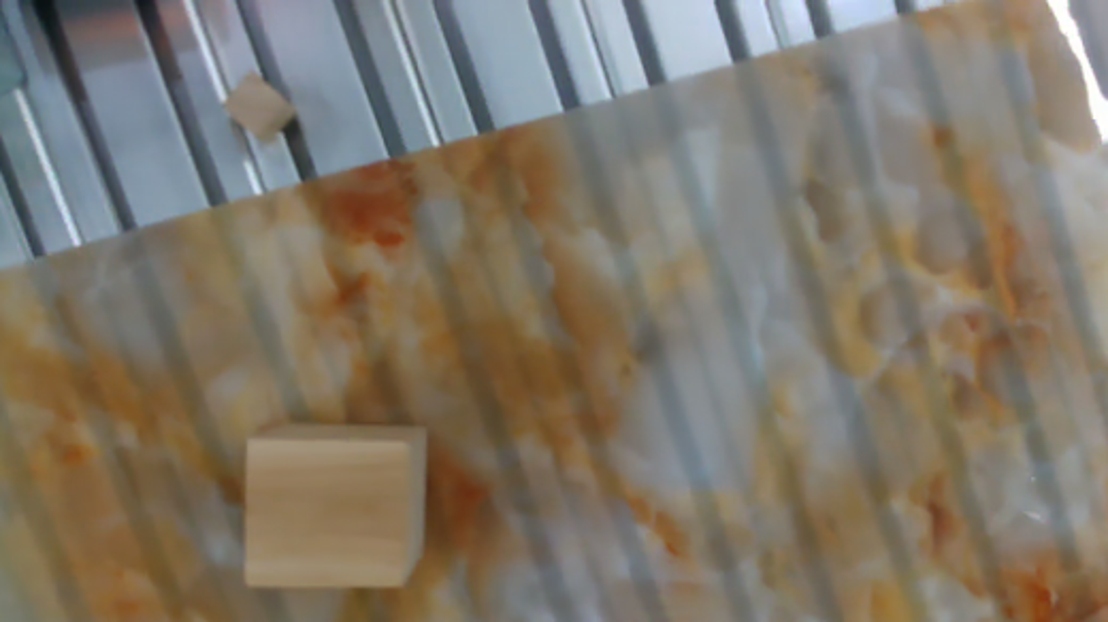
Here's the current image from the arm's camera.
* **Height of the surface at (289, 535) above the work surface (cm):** 5.2
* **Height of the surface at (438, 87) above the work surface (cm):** 0.0
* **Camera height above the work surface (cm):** 44.2
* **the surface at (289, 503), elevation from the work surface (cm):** 5.2
